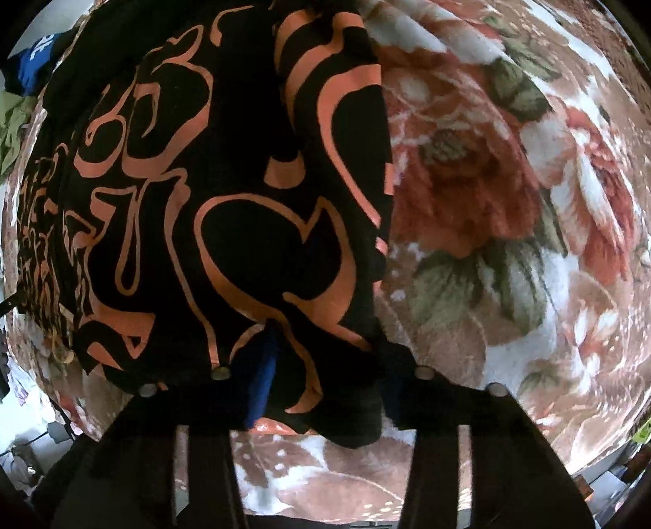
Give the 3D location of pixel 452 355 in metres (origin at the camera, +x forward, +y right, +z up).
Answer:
(0.131, 0.076, -0.055)

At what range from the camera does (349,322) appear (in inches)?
4.13

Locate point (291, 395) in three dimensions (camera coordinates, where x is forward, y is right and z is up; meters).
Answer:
(0.116, -0.017, -0.067)

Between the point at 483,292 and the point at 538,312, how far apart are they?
4.8 cm

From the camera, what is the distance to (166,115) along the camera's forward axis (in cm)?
11.6

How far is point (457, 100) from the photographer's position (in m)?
0.120

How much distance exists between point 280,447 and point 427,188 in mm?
199

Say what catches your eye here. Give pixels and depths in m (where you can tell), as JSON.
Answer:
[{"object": "green cloth", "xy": [11, 134]}, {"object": "floral blanket", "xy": [510, 212], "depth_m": 0.119}, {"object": "blue cloth", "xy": [34, 63]}]

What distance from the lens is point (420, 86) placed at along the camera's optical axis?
126 mm

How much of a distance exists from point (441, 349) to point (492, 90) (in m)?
0.174

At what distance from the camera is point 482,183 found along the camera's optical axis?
12.2 cm

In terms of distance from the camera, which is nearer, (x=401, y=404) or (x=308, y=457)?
(x=401, y=404)

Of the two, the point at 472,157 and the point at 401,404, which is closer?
the point at 401,404

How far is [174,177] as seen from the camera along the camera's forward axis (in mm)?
120

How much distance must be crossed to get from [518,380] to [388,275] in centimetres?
12.2

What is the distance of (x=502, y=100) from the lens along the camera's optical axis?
111 mm

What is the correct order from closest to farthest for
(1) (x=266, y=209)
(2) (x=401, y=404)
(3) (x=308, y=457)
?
1. (2) (x=401, y=404)
2. (1) (x=266, y=209)
3. (3) (x=308, y=457)

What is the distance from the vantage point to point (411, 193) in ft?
0.435
